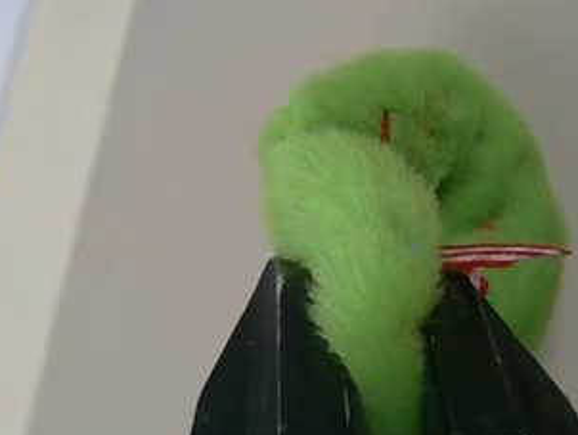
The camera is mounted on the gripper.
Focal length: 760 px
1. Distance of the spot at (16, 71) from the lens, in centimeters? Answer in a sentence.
The depth at the spot at (16, 71) is 55.8 cm.
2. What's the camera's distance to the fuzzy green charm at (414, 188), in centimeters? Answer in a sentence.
From where the picture was taken, the fuzzy green charm at (414, 188) is about 7.8 cm away.
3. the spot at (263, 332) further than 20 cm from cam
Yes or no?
no
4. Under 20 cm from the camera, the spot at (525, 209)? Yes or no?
yes
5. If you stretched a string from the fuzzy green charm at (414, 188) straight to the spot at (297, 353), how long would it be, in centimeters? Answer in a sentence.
A straight line from the fuzzy green charm at (414, 188) to the spot at (297, 353) would be 2.3 cm long.
